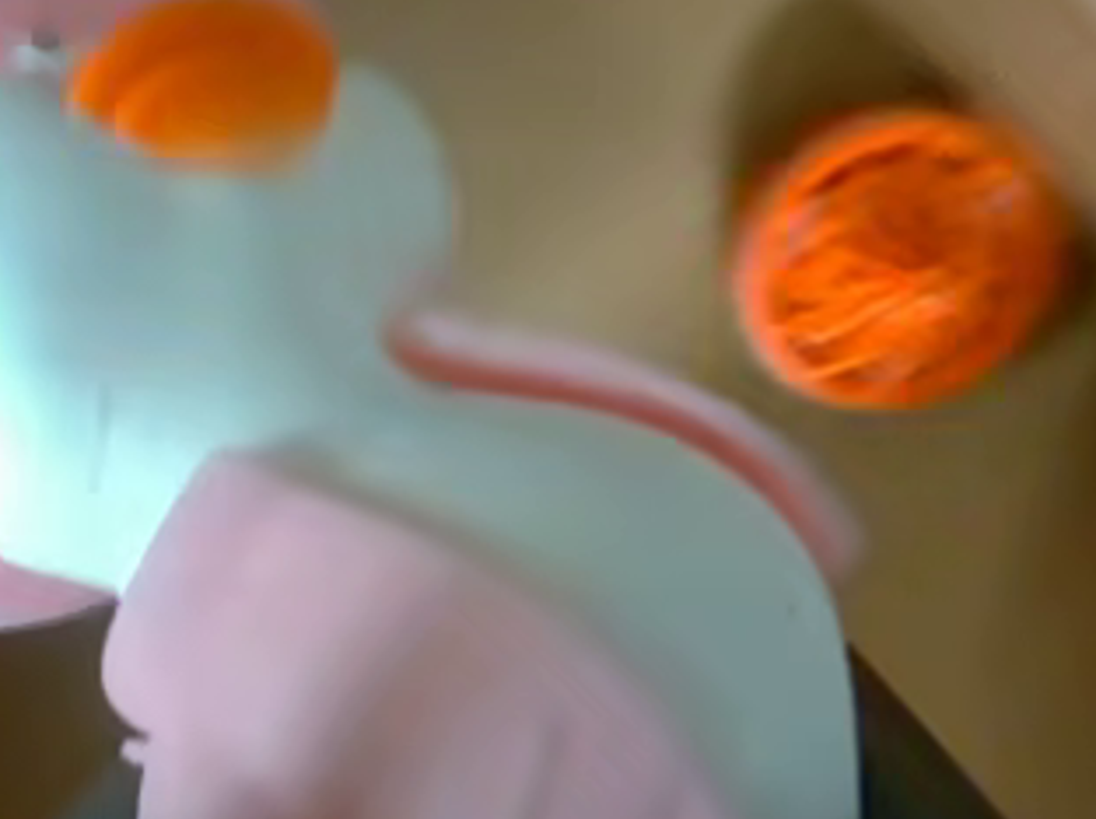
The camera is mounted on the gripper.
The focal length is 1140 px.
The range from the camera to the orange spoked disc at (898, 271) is 7.3 in.
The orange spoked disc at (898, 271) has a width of 2.1 in.
